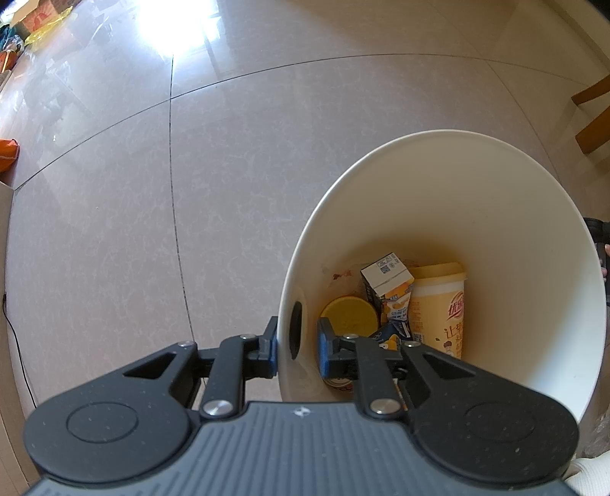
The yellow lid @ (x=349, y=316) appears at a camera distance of 27.8 centimetres.
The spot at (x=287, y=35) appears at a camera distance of 47.4 centimetres.
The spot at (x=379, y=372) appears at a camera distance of 7.8 centimetres.
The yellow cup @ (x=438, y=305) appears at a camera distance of 26.7 centimetres.
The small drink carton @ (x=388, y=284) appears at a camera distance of 26.4 centimetres.
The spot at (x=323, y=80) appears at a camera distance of 43.8 centimetres.
